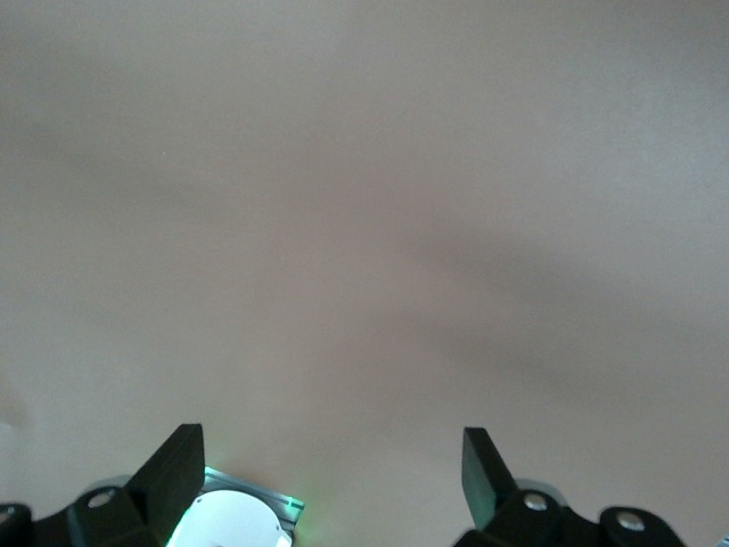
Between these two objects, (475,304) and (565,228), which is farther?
(475,304)

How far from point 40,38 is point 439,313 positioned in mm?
507

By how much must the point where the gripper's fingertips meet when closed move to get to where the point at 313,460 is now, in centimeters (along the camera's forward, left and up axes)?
(45.9, 6.5, -20.3)

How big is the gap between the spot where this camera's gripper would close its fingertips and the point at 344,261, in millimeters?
351

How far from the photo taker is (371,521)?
66.1 cm

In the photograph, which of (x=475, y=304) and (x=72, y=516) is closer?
(x=72, y=516)

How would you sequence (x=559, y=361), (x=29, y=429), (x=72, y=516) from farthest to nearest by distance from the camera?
(x=29, y=429) → (x=559, y=361) → (x=72, y=516)

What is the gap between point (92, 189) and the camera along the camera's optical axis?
492 millimetres

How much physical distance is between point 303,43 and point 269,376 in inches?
15.40

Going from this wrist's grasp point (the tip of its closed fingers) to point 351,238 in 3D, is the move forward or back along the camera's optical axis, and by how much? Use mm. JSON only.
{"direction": "forward", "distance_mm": 332}

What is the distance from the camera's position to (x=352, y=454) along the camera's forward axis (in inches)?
24.15

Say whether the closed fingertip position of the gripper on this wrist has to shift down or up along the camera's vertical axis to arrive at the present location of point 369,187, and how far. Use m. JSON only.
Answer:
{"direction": "up", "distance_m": 0.154}

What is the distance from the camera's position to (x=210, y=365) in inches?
22.53

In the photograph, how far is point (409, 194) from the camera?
1.552ft

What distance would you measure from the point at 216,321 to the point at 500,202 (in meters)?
0.364

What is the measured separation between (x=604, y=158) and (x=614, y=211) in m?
0.058

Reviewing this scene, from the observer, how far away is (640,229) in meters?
0.472

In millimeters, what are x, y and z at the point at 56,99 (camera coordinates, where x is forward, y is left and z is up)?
(458, 326, 184)

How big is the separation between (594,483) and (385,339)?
367 mm

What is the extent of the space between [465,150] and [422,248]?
114mm

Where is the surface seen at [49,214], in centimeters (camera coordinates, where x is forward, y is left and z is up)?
(50.7, 36.9, 7.0)

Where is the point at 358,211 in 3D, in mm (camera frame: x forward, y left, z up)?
(483, 10, 70)

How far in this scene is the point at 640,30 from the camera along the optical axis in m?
0.403

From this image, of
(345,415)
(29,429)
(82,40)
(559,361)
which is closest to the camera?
(82,40)

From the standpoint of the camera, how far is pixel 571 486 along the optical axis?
61.0 centimetres

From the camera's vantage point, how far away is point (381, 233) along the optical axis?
0.491 meters
